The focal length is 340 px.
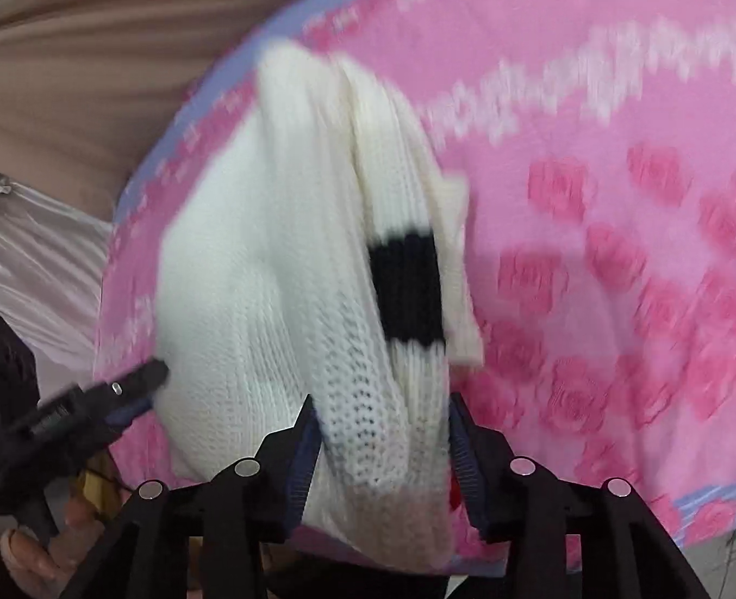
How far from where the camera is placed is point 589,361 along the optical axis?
131mm

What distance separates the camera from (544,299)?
150mm

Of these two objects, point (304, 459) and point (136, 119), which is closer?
point (304, 459)

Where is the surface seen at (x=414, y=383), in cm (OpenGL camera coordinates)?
(1.6, -2.9, -11.4)

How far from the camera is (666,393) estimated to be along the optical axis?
0.10 meters

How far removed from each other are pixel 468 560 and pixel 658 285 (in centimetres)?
17.6

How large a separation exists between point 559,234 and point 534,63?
13.6 cm

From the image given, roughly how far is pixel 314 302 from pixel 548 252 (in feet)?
0.39

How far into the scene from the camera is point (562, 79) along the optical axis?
6.31 inches

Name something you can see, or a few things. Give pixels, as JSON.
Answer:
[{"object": "black band", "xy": [406, 286]}]

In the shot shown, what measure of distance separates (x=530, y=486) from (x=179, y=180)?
0.57m

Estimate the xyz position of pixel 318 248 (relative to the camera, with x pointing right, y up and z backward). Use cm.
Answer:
(-1.8, 1.9, -12.2)

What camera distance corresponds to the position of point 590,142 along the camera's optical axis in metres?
0.15

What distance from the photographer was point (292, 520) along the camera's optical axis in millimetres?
67

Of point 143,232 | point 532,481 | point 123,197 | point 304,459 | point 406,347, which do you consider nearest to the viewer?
point 532,481

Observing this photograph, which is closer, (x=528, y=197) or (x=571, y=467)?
(x=571, y=467)

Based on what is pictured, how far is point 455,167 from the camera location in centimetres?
19.5

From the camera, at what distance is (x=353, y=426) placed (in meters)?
0.10
